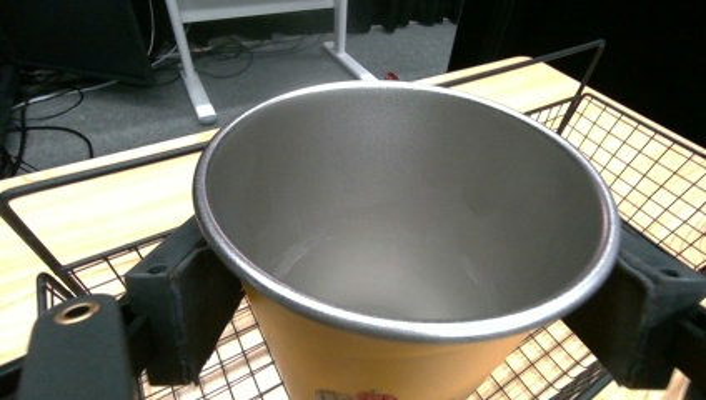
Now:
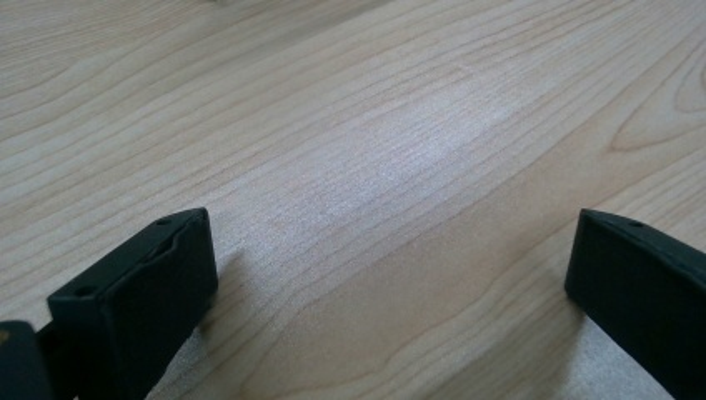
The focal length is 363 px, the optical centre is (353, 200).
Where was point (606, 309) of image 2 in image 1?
on the gripper
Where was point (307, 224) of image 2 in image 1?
out of view
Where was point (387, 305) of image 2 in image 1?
out of view
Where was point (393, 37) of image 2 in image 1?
out of view
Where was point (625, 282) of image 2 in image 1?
on the gripper
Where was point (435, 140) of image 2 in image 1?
out of view
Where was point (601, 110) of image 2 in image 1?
out of view
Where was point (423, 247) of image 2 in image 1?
out of view
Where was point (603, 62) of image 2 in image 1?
out of view
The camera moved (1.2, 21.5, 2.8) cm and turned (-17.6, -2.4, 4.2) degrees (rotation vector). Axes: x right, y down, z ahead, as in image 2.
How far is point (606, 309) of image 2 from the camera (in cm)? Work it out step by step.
In image 1: it moves with the camera, so can't triangulate
Estimated depth ≈ 7.5 cm
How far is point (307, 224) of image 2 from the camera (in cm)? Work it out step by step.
In image 1: out of view, so can't triangulate
Estimated depth ≈ 10.4 cm
